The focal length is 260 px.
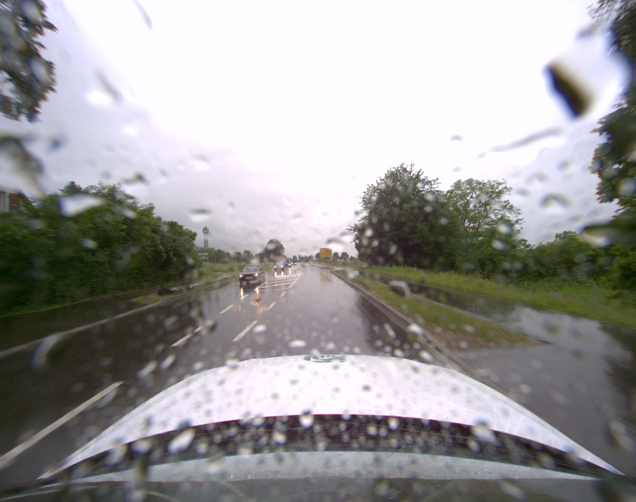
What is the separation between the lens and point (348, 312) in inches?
288

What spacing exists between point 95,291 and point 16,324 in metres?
3.18

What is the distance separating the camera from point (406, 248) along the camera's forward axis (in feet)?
119

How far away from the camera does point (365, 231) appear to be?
3753 centimetres

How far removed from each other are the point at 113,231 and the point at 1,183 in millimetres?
9127

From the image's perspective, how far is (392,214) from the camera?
32115mm

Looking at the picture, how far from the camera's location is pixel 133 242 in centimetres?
1331

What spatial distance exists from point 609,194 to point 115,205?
25.0 m

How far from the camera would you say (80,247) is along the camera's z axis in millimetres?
9906

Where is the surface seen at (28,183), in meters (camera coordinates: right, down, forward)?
(-12.23, -2.82, 11.25)

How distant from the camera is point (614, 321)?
5.36 meters

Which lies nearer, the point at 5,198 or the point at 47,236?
the point at 47,236

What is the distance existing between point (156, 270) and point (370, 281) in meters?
13.9

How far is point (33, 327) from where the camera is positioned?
31.3 feet

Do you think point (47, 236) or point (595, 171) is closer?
point (47, 236)

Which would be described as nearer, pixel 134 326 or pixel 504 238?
pixel 134 326

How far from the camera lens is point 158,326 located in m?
16.3

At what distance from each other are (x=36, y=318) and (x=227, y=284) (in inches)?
491

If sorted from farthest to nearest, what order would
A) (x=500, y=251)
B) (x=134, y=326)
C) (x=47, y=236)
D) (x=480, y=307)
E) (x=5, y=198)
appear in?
(x=500, y=251), (x=5, y=198), (x=134, y=326), (x=47, y=236), (x=480, y=307)

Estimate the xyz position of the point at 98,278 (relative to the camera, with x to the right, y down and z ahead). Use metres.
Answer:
(-10.14, 1.25, 12.15)

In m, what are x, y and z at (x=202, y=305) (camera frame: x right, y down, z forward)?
(-9.72, 4.52, 22.00)

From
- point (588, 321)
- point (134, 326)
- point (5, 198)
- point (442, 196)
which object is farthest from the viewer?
point (442, 196)

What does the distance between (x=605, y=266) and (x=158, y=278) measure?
24862 mm
